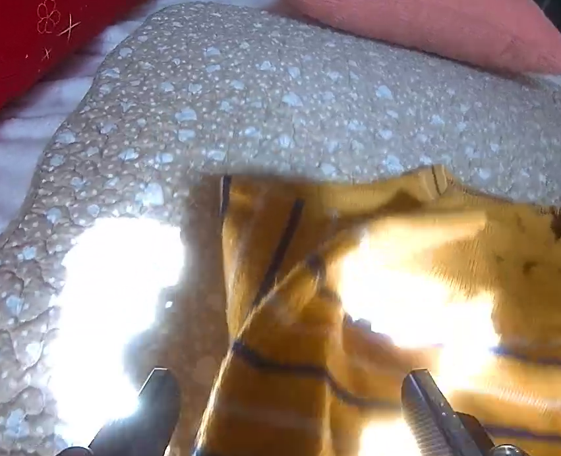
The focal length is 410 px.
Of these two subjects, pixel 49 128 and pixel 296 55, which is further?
pixel 296 55

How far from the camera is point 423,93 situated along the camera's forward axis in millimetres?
388

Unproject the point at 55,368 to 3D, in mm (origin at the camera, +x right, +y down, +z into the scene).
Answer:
(-109, 65, 164)

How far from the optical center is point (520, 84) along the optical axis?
1.628 feet

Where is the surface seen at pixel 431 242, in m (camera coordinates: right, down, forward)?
(0.083, 0.007, 0.212)

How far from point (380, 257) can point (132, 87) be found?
25.7cm

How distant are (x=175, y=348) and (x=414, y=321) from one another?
120mm

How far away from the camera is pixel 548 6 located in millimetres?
2231

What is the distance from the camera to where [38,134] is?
279 mm

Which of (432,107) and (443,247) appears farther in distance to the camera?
(432,107)

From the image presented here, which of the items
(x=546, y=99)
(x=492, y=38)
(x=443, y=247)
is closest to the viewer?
(x=443, y=247)

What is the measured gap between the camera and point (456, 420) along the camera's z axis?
82mm

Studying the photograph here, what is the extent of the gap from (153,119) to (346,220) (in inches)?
6.99

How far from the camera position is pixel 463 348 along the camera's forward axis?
190 millimetres

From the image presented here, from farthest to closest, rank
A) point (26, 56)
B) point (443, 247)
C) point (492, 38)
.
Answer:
point (492, 38)
point (26, 56)
point (443, 247)

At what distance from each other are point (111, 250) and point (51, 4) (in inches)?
9.00

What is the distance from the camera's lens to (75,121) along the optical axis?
0.937 ft

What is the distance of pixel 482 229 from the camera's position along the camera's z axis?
0.223 m

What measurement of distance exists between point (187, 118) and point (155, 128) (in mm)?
28

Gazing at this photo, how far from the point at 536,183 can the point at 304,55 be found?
0.263 metres

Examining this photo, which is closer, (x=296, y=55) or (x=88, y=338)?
(x=88, y=338)

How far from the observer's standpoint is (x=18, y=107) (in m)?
0.298

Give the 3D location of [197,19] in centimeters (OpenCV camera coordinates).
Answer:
(-9.9, -24.9, 43.0)
